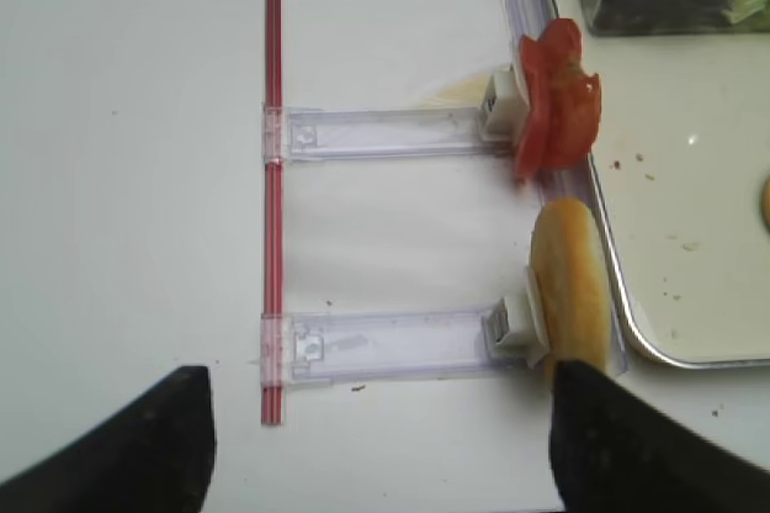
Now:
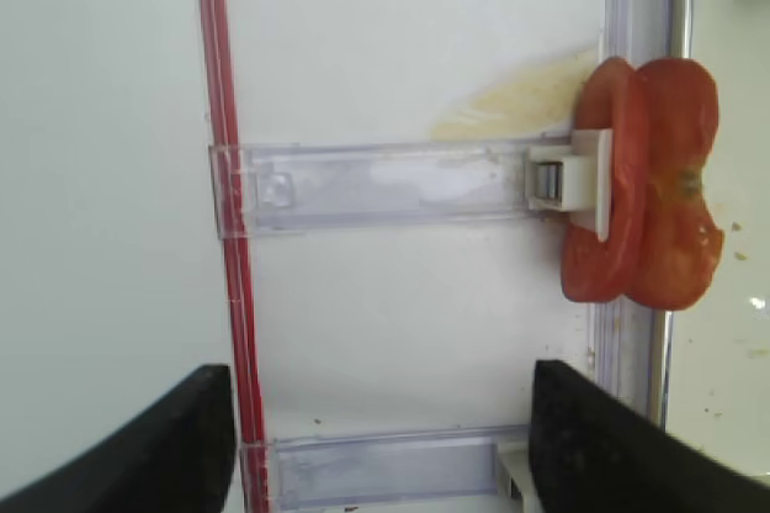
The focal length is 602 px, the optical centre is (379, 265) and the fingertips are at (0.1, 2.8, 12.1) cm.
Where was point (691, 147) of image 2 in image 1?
[568, 48]
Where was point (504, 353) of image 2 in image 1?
[479, 248]
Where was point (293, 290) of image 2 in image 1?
[314, 200]
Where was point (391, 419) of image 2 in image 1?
[392, 299]
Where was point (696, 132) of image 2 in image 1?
[568, 38]
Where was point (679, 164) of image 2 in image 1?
[564, 62]
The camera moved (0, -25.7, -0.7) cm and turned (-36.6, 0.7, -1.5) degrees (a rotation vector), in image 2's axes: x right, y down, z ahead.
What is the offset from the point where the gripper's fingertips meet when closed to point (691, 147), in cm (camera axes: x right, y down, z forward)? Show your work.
Same point in image 1: (568, 48)
Lens distortion: small
Without the rotation = (568, 48) rotated by (36.6, -0.7, 1.5) degrees = (704, -626)
Disparity in y = -626 - 147 = -773 px
Pixels from centre = -626 - 265 = -891 px
Depth = (focal length * move down - pixels from centre * move ahead) / disparity = (602 * (-25.7) - (-891) * (-0.7)) / (-773) = (-15471.4 - 623.7) / (-773) = -16095.1 / (-773) = 20.8 cm
Right of the camera: about 10.6 cm
Down from the camera: about -4.0 cm
Offset = (right, down, depth) - fingertips = (10.6, -4.0, 20.8) - (0.1, 2.8, 12.1) = (10.5, -6.8, 8.7) cm
Between the fingers? no
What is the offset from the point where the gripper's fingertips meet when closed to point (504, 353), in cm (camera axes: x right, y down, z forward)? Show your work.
Same point in image 1: (479, 248)
Lens distortion: small
Without the rotation = (479, 248) rotated by (36.6, -0.7, 1.5) degrees = (504, -205)
Disparity in y = -205 - 353 = -558 px
Pixels from centre = -205 - 265 = -470 px
Depth = (focal length * move down - pixels from centre * move ahead) / disparity = (602 * (-25.7) - (-470) * (-0.7)) / (-558) = (-15471.4 - 329) / (-558) = -15800.4 / (-558) = 28.3 cm
Right of the camera = (x - centre x) * depth / focal length = (504 - 379) * 28.3 / 602 = 5.9 cm
Down from the camera = (y - centre y) * depth / focal length = (353 - 265) * 28.3 / 602 = 4.1 cm
Offset = (right, down, depth) - fingertips = (5.9, 4.1, 28.3) - (0.1, 2.8, 12.1) = (5.8, 1.3, 16.2) cm
Between the fingers? no
